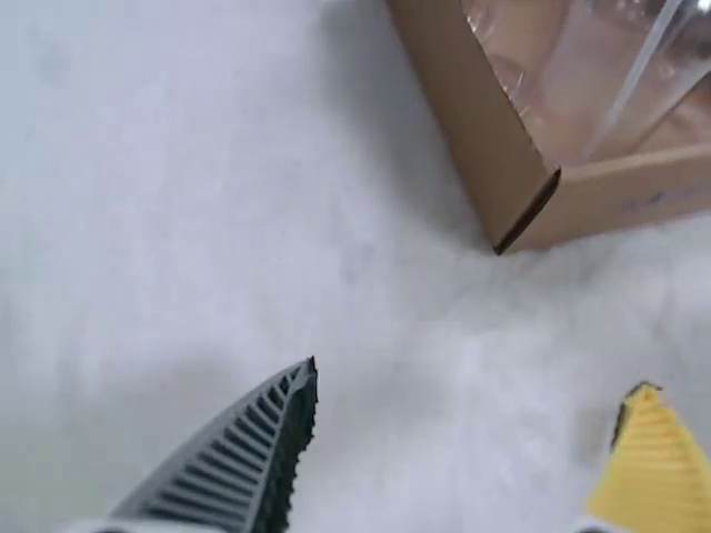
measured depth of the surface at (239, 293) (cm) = 17.9
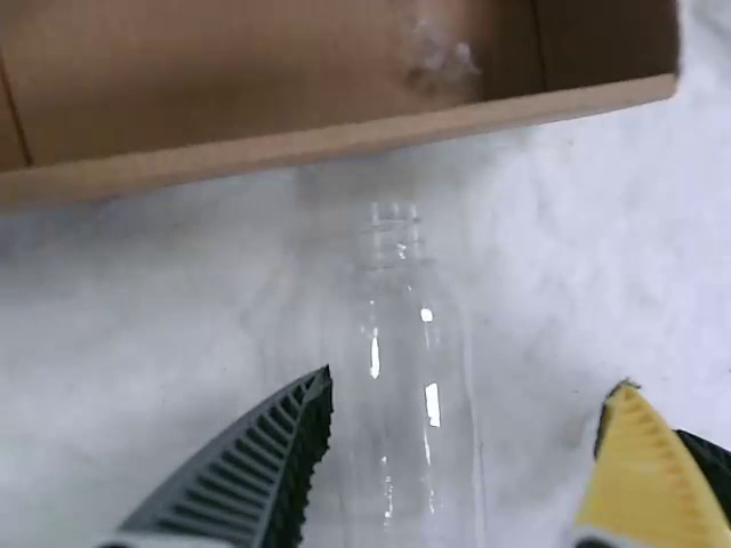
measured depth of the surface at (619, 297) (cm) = 20.1
